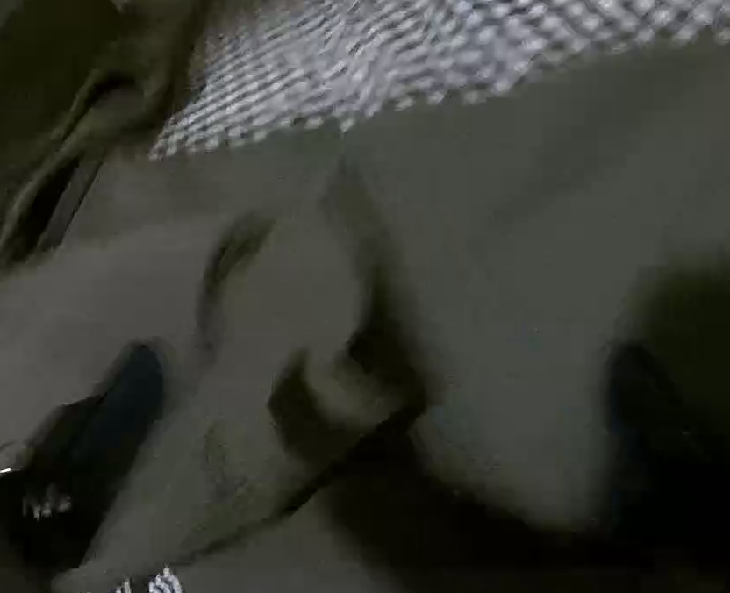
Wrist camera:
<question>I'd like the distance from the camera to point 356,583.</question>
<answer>About 148 millimeters</answer>
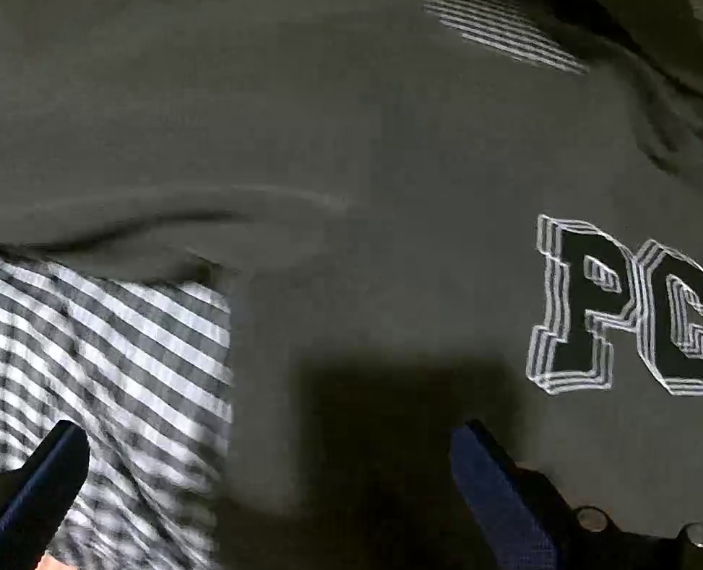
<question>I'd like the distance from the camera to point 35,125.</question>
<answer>About 171 millimeters</answer>
